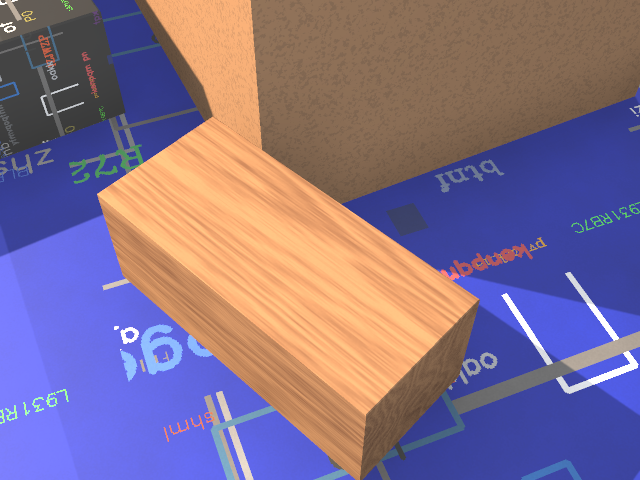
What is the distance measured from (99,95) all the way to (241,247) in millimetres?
145

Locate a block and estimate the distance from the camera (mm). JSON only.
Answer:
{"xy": [290, 291], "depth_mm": 263}

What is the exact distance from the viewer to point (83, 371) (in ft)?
0.988

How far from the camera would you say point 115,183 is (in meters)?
0.293

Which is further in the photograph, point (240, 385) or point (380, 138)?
point (380, 138)

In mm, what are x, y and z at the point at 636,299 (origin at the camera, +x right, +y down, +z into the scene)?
(127, 24, 322)

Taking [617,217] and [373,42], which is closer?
[373,42]

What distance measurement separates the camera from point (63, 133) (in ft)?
1.245

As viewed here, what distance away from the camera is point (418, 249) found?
33.8cm

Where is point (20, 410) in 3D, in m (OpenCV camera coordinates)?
(-0.109, 0.062, 0.291)

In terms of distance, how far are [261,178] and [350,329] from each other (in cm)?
7.3

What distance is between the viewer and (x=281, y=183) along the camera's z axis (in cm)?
29.3

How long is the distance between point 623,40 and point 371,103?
13.1 cm

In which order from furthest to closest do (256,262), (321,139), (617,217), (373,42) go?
1. (617,217)
2. (321,139)
3. (373,42)
4. (256,262)

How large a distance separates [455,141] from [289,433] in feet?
0.502

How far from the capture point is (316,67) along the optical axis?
289 millimetres

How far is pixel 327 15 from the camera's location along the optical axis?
0.274 meters

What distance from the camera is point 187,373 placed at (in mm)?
301
